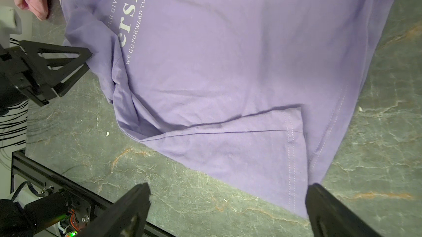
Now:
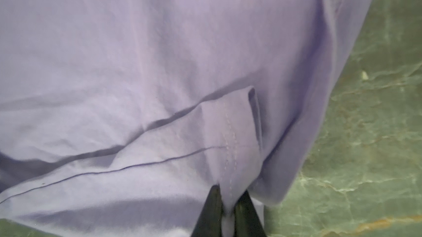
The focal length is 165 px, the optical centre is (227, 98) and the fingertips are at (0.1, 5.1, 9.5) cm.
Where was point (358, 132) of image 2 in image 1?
[356, 137]
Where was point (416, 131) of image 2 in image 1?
[387, 142]
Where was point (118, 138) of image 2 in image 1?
[224, 118]
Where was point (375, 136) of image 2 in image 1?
[365, 141]
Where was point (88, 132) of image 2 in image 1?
[209, 112]
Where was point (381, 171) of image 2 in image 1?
[368, 161]
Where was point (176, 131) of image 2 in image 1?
[259, 119]
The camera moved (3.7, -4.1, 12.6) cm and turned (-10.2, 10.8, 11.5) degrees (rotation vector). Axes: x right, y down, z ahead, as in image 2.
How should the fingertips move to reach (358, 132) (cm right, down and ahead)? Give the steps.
Match in image 1: (356, 137)
Lens distortion: small
With the camera's turn undone = (356, 137) rotated by (10.2, -10.8, -11.5) degrees = (312, 84)
Disparity in y = 84 - 132 = -48 px
Pixels from centre = 84 - 98 = -14 px
Depth = (focal length * move down - pixels from centre * move ahead) / disparity = (165 * (-4.1) - (-14) * 12.6) / (-48) = (-676.5 - (-176.4)) / (-48) = -500.1 / (-48) = 10.4 cm
Right of the camera: about 8.2 cm
Down from the camera: about 2.0 cm
Offset = (right, down, depth) - fingertips = (8.2, 2.0, 10.4) - (0.1, 5.1, 9.5) = (8.1, -3.1, 0.9) cm
Between the fingers? no
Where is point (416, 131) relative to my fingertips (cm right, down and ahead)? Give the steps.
Match in image 1: (387, 142)
Lens distortion: small
With the camera's turn undone = (387, 142) rotated by (10.2, -10.8, -11.5) degrees = (336, 83)
Disparity in x = 336 - 416 = -80 px
Pixels from centre = 336 - 227 = 109 px
Depth = (focal length * move right - pixels from centre * move ahead) / disparity = (165 * 3.7 - 109 * 12.6) / (-80) = (610.5 - 1373.4) / (-80) = -762.9 / (-80) = 9.5 cm
Right of the camera = (x - centre x) * depth / focal length = (416 - 227) * 9.5 / 165 = 10.9 cm
Down from the camera = (y - centre y) * depth / focal length = (131 - 98) * 9.5 / 165 = 1.9 cm
Offset = (right, down, depth) - fingertips = (10.9, 1.9, 9.5) - (0.1, 5.1, 9.5) = (10.8, -3.2, 0.0) cm
Between the fingers? no
